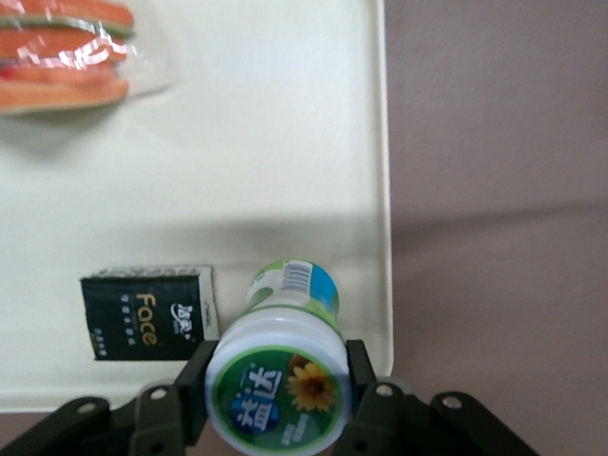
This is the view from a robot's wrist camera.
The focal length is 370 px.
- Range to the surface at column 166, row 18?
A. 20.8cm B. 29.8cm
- A
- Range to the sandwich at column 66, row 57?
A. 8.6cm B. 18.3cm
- B
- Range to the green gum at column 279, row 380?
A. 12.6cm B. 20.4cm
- A
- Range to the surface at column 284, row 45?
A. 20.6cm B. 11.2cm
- A
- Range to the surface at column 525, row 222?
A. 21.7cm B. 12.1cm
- A
